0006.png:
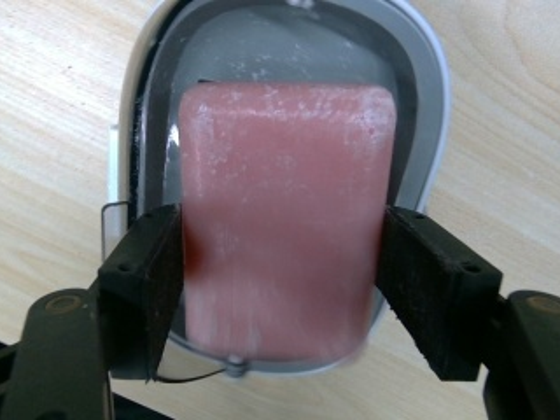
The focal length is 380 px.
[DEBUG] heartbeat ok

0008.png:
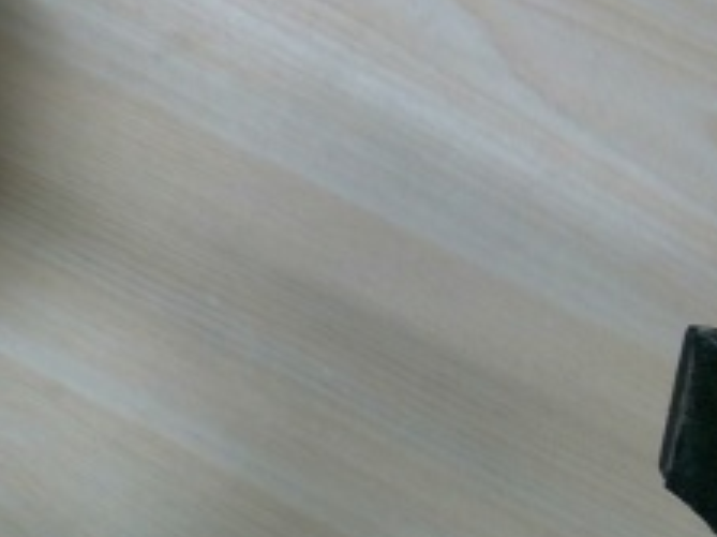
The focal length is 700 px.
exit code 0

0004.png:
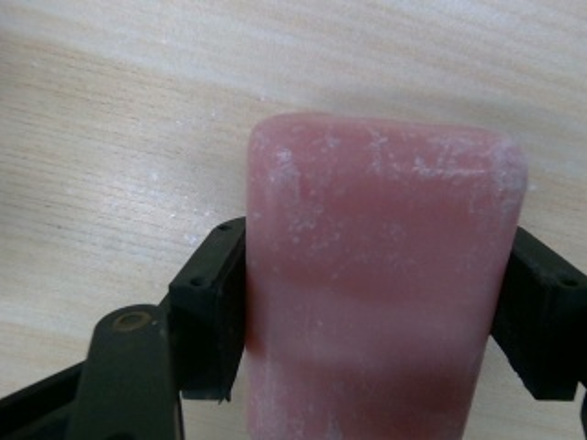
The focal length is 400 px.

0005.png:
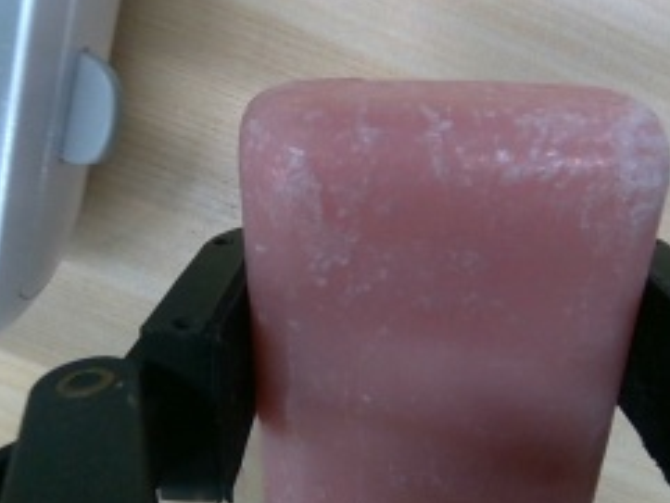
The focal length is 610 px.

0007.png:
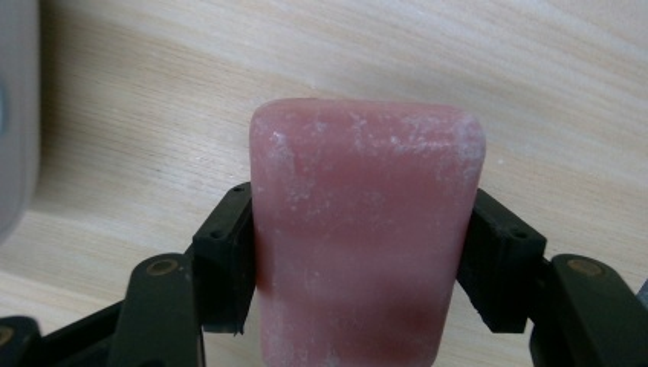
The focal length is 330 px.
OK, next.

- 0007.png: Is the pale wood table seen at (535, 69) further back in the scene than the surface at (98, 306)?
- no
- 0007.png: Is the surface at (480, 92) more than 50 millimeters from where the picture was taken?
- yes
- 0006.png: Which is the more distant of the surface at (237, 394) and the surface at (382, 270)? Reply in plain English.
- It would be the surface at (237, 394).
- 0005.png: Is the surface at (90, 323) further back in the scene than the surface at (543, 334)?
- yes
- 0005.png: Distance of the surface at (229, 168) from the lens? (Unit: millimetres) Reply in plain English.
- The camera is 155 millimeters from the surface at (229, 168).
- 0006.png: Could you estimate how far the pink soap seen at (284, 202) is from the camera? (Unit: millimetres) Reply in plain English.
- 98 millimeters or so.
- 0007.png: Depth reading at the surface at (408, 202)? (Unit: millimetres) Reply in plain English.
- Estimated at 72 millimeters.
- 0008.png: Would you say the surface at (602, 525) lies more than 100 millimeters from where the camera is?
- yes
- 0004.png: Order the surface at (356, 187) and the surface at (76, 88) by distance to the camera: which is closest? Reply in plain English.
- The nearer one is the surface at (356, 187).
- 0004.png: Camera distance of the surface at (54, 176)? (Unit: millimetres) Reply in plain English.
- 112 millimeters or so.
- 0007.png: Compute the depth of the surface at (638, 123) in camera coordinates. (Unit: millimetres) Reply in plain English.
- It's about 115 millimeters away.
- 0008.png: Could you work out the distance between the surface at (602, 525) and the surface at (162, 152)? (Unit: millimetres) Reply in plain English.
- They're about 158 millimeters apart.
